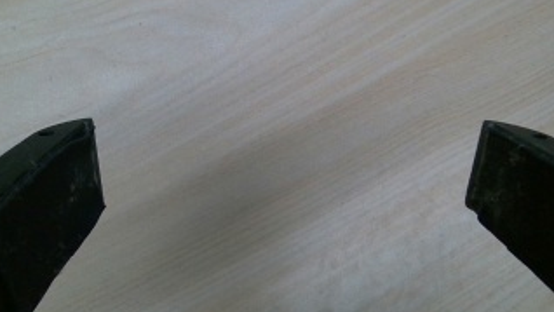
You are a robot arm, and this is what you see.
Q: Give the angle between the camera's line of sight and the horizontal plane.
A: 78 degrees
